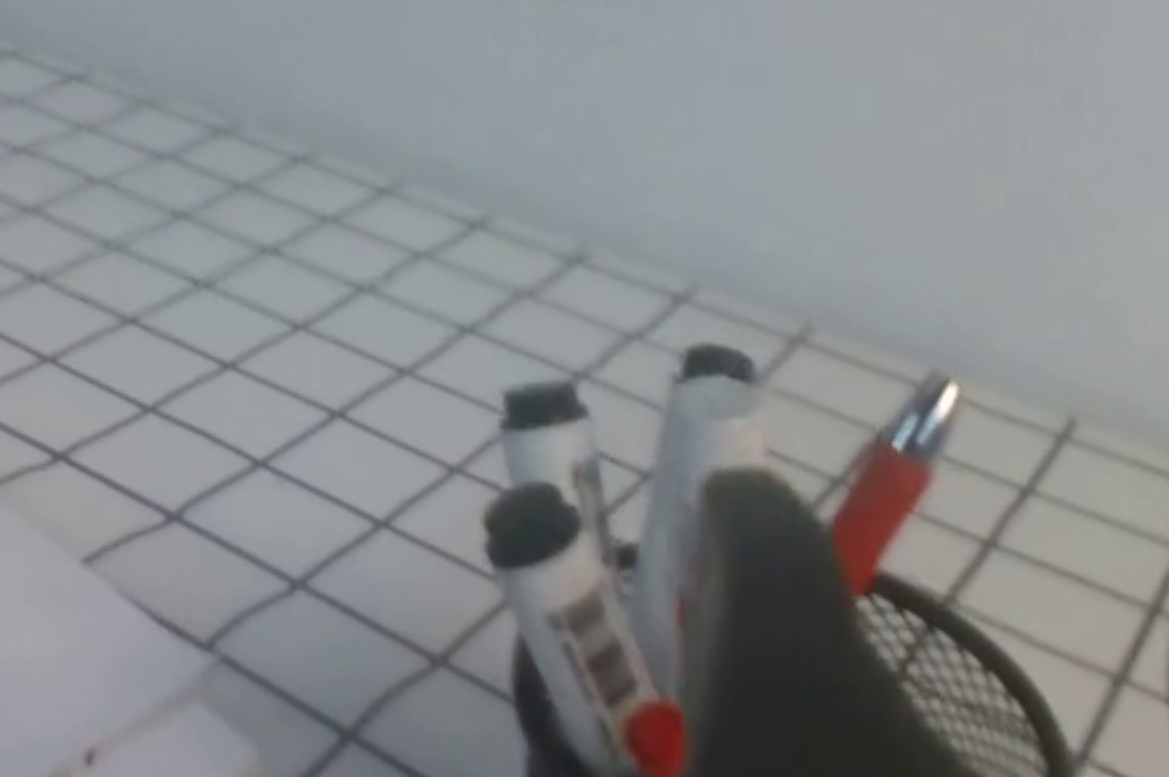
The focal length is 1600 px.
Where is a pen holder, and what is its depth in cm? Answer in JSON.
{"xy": [983, 709], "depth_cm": 43.9}
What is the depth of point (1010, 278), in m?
0.565
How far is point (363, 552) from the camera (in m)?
0.458
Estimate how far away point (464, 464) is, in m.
0.501
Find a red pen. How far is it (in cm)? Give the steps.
Pixel: (890, 488)
Edges: (860, 465), (920, 495)
Apparent size = √((920 − 860)² + (495 − 465)²) = 67 px
Actual size ≈ 1.2 cm
Distance = focal length × actual size ÷ apparent size = 1600 × 1.2 ÷ 67 = 28.7 cm
